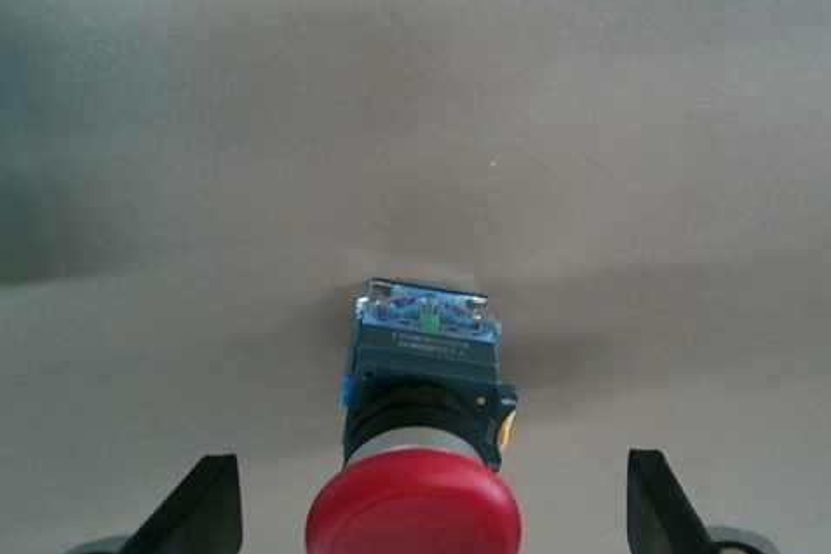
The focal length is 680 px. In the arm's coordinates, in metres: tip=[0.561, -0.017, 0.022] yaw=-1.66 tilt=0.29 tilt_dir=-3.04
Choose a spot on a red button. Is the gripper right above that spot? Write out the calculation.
Red button: at (417, 530)
Going straight down, the gripper lands at: (436, 387)
Gap right in the image ~ -0.003 m
Gap up in the image ~ 0.023 m, ignoring height (the point only appears below the landing spot because of the viewpoint)
Image right, in the arm's axes = (cos(yaw), sin(yaw)) = (cos(-1.66), sin(-1.66)) = (-0.089, -0.996)
Image up, in the arm's axes = (-sin(yaw), cos(yaw)) = (0.996, -0.089)
Move = gap right * image right + gap up * image up = -0.003 * (-0.089, -0.996) + 0.023 * (0.996, -0.089) = (0.023, 0.001) m
New position = tip + move = (0.561, -0.017) + (0.023, 0.001) = (0.584, -0.016) m
Distance to move = sqrt(0.023**2 + 0.001**2) = 0.023 m
Lined up (within 0.02 m)? 0.023 >= 0.02, so no
